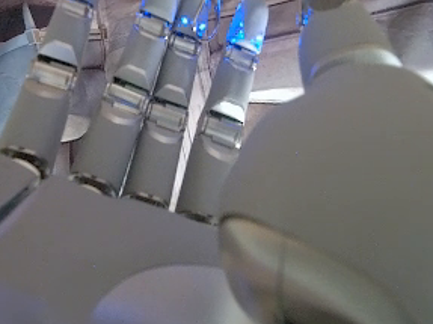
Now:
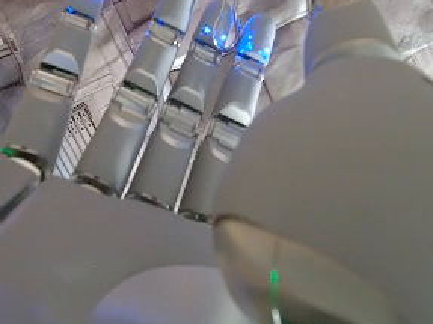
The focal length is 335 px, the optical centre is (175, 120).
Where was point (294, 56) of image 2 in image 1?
hidden
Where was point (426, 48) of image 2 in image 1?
out of view
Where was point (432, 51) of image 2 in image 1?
out of view
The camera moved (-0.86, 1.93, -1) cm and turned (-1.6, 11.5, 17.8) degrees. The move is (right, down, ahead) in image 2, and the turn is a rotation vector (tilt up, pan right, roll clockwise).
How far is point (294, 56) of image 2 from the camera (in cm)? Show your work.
Same point in image 1: hidden, so can't triangulate
Depth ≈ 56.7 cm
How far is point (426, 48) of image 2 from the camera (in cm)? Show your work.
Same point in image 1: out of view, so can't triangulate
Depth ≈ 61.0 cm
